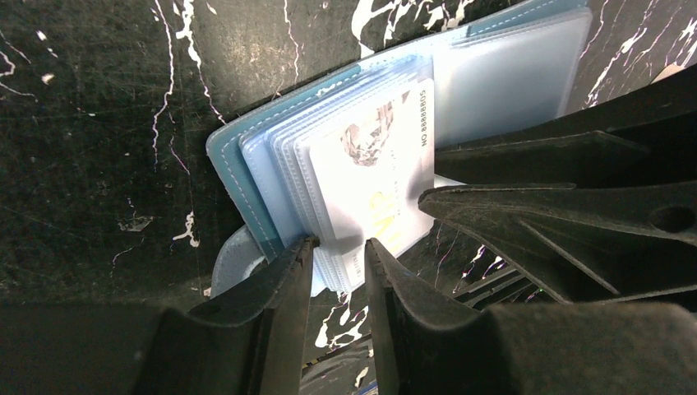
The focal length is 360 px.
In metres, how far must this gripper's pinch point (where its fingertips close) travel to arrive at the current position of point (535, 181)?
0.09

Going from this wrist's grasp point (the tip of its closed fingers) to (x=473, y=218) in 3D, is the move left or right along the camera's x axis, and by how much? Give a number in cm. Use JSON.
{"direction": "right", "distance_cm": 5.6}

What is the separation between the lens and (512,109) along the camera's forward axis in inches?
5.98

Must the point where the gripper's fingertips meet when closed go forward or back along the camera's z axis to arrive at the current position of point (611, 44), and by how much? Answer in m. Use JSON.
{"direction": "forward", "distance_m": 0.057}

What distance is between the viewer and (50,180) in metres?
0.09

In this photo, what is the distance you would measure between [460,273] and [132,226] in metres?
0.24

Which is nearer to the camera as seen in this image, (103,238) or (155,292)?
(103,238)

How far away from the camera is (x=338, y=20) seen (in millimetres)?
110

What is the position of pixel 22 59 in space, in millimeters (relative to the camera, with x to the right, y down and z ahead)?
(-70, -31, 77)

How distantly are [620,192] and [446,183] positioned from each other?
72 mm

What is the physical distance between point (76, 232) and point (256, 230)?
55 mm

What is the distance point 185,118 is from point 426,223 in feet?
0.39

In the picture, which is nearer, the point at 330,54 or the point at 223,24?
the point at 223,24

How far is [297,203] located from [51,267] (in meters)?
0.08

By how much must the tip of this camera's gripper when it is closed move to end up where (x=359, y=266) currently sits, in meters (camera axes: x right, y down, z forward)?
(0.010, 0.013, 0.016)

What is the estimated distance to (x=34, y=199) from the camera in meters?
0.09

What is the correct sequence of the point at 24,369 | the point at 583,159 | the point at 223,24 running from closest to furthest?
the point at 24,369, the point at 223,24, the point at 583,159

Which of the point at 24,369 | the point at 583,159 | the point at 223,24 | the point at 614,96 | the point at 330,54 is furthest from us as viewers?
the point at 614,96

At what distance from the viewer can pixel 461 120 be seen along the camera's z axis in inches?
6.01

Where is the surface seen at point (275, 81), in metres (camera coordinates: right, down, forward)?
(-0.021, -0.037, 0.111)

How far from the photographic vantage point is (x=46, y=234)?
10.0 cm

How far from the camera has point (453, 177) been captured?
16.8cm

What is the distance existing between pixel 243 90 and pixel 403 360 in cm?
8.6

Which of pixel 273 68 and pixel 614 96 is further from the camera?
pixel 614 96

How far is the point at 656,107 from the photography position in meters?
0.12

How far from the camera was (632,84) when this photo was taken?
0.25 m

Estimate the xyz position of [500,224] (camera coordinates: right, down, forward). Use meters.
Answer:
(0.064, 0.009, 0.142)
